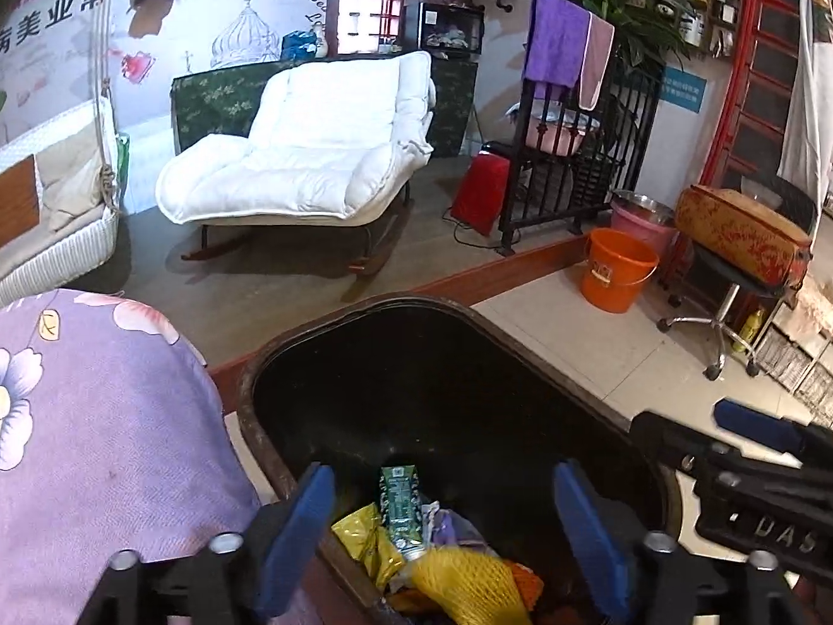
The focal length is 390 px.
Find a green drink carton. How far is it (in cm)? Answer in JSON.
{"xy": [401, 503], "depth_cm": 42.3}
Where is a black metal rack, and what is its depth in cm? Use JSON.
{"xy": [575, 155], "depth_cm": 132.0}
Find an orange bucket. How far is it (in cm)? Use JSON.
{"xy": [619, 269], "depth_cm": 127.8}
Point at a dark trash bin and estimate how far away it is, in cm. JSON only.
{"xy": [379, 313], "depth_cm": 32.1}
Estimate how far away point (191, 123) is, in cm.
132.9
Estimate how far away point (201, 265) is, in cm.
115.7
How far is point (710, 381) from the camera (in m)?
1.190
